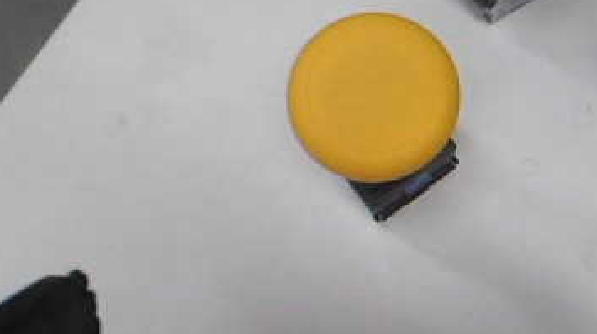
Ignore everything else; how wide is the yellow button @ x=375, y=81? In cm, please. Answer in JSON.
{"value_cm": 3.7}
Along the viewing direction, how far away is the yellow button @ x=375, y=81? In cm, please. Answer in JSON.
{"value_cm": 18.0}
